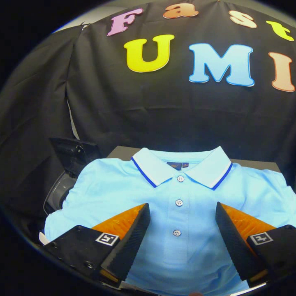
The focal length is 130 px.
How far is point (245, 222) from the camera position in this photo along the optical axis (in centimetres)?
7.5

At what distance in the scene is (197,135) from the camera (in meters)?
0.776

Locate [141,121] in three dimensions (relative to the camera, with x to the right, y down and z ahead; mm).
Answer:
(-47, -195, 861)

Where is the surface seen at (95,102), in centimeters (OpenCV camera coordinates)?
(-39.1, -35.6, 85.0)

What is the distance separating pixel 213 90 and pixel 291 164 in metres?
0.699

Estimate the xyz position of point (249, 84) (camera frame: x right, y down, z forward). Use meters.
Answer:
(0.484, -0.398, 0.469)

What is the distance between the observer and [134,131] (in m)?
0.915

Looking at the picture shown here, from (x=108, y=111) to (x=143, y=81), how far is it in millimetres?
325

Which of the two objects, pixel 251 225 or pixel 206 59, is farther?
pixel 206 59

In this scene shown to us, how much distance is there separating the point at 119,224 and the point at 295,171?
2.896 feet

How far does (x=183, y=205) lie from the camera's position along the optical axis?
14.5 centimetres

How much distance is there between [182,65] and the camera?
0.605 m

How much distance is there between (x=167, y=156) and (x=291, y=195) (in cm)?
23.3

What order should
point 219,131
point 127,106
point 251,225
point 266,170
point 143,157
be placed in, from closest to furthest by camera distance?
point 251,225
point 266,170
point 143,157
point 219,131
point 127,106

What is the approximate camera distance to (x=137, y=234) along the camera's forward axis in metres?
0.097

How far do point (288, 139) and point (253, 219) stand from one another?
0.800 meters

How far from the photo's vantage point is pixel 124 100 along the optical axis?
2.685 ft

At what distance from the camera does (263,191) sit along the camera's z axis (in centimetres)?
11.9

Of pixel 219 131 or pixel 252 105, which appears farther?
pixel 219 131

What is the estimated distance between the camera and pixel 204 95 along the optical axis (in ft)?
2.074

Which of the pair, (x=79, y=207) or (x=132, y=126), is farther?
(x=132, y=126)

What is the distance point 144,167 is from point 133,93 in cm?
71.0

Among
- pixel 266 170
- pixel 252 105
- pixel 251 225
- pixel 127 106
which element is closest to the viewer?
pixel 251 225
